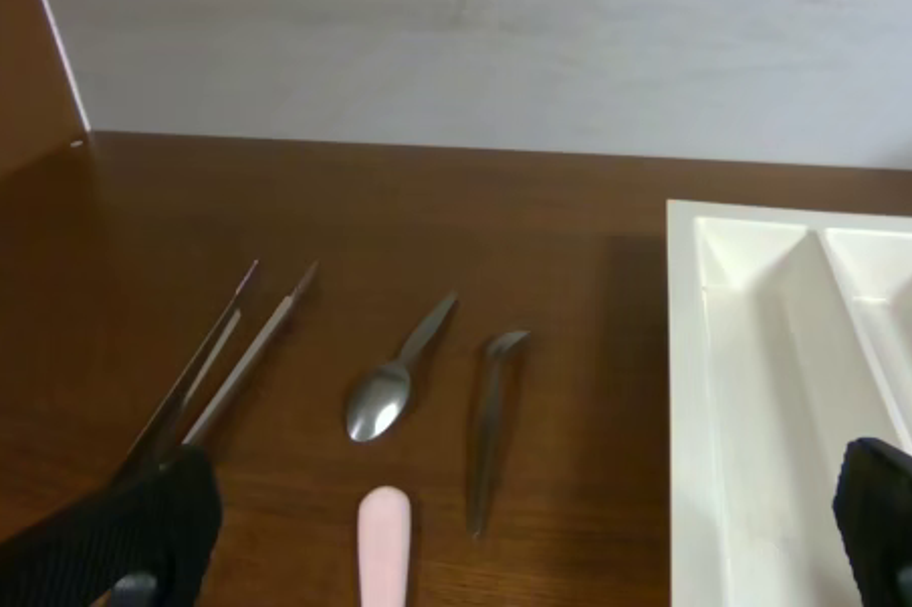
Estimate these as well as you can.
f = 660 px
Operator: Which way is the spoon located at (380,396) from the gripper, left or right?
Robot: left
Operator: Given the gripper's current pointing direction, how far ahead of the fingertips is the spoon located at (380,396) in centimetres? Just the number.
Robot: 19.7
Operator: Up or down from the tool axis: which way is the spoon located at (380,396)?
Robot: down
